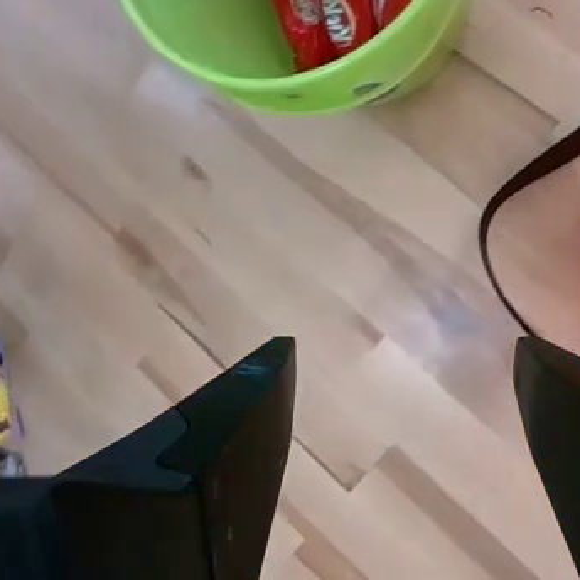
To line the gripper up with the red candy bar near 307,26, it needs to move 4.2 cm to the left.
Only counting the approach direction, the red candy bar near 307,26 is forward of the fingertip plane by 21.5 cm.
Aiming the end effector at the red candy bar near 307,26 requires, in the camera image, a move up.
